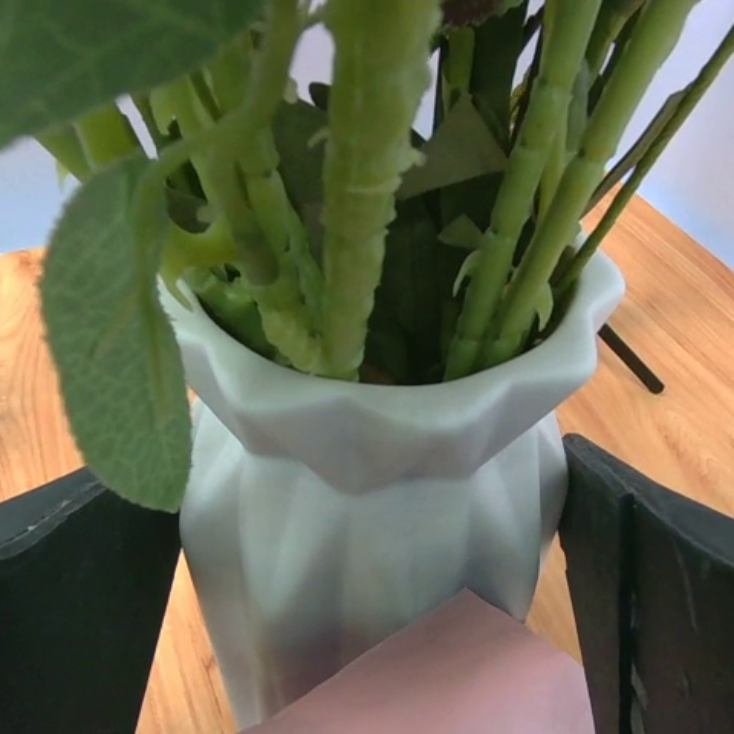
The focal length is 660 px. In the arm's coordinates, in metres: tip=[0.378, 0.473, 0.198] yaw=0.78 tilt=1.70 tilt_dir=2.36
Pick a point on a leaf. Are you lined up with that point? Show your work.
Leaf: at (110, 337)
Spot straight below the gripper: (348, 721)
Gap right in the image ≈ -0.026 m
Gap up in the image ≈ -0.053 m (as if seen from straight overhead; perspective puts the point's pixel above the landing spot)
Image right, in the arm's axes = (cos(yaw), sin(yaw)) = (cos(0.78), sin(0.78)) = (0.711, 0.703)
Image up, in the arm's axes = (-sin(yaw), cos(yaw)) = (-0.703, 0.711)
Move = gap right × image right + gap up × image up = -0.026 × (0.711, 0.703) + (-0.053) × (-0.703, 0.711) = (0.019, -0.056) m
Goal = tip + move = (0.378, 0.473) + (0.019, -0.056) = (0.397, 0.417) m
Distance to move = √(0.019² + (-0.056)²) = 0.059 m
Lined up (within 0.02 m)? 0.059 ≥ 0.02, so no
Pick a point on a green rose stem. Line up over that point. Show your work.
Green rose stem: at (384, 29)
Spot straight below the gripper: (348, 721)
Gap right in the image ≈ -0.003 m
Gap up in the image ≈ -0.040 m (as if seen from straight overhead; perspective puts the point's pixel above the landing spot)
Image right, in the arm's axes = (cos(yaw), sin(yaw)) = (cos(0.78), sin(0.78)) = (0.711, 0.703)
Image up, in the arm's axes = (-sin(yaw), cos(yaw)) = (-0.703, 0.711)
Move = gap right × image right + gap up × image up = -0.003 × (0.711, 0.703) + (-0.040) × (-0.703, 0.711) = (0.026, -0.031) m
Goal = tip + move = (0.378, 0.473) + (0.026, -0.031) = (0.404, 0.442) m
Distance to move = √(0.026² + (-0.031)²) = 0.040 m
Lined up before moving (within 0.02 m)? 0.040 ≥ 0.02, so no
